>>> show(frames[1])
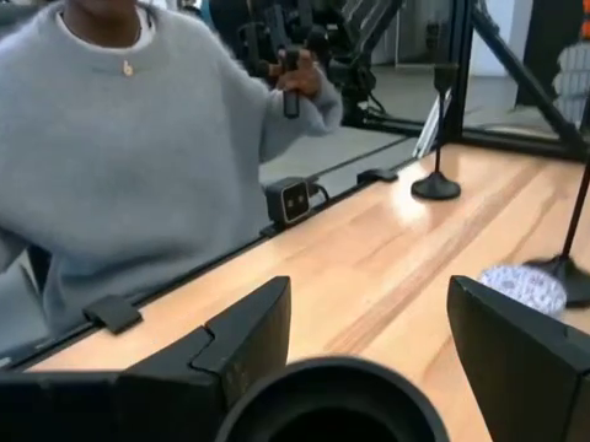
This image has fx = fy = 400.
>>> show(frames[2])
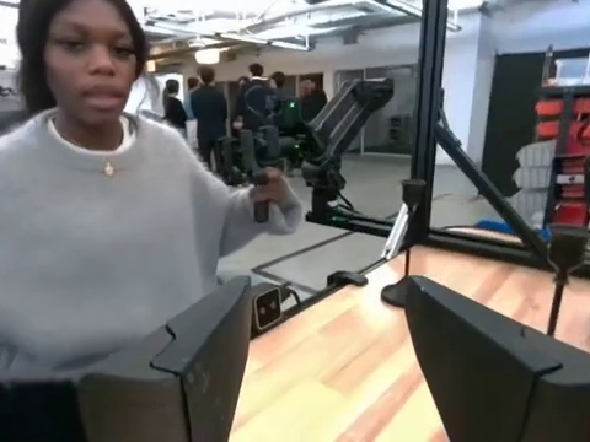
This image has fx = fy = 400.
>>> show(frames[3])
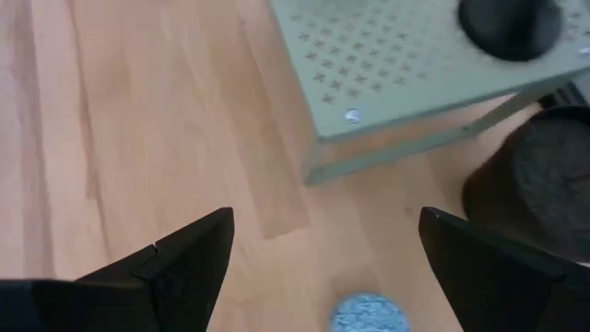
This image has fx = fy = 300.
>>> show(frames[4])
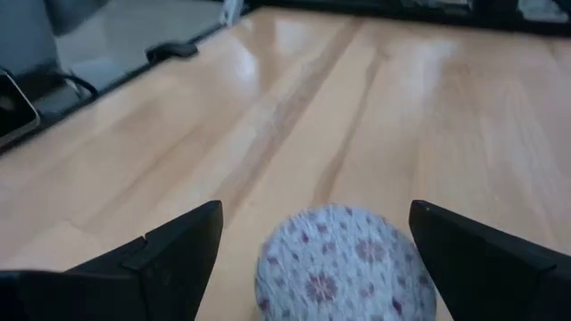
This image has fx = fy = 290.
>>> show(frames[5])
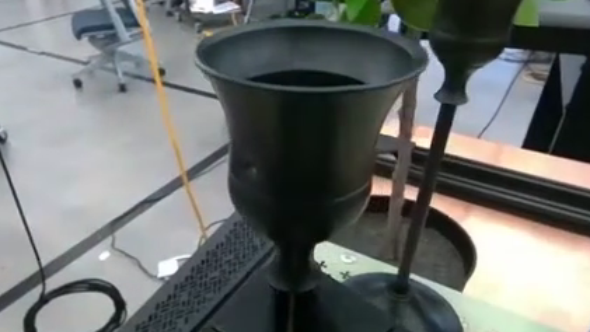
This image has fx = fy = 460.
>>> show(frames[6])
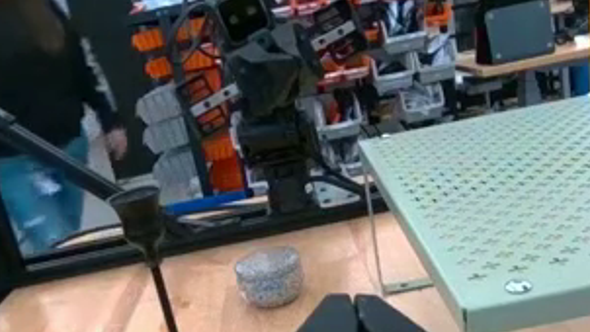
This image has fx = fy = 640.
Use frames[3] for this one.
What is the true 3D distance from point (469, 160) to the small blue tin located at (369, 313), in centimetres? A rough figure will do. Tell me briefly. roughly 20 cm
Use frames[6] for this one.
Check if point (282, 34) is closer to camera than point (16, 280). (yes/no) yes
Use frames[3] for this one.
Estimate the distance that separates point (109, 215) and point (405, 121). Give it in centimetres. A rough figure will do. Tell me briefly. My estimate is 28 cm.
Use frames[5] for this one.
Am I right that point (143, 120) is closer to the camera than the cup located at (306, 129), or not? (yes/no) no
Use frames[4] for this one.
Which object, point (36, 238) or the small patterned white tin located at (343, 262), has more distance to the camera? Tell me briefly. The farther one is point (36, 238).
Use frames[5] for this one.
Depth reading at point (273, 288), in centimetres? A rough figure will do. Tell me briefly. That's 9 cm.
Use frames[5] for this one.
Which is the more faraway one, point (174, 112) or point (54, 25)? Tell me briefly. Farther: point (54, 25)
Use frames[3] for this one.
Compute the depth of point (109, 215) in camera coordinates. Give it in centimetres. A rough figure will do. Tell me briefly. Roughly 28 cm.
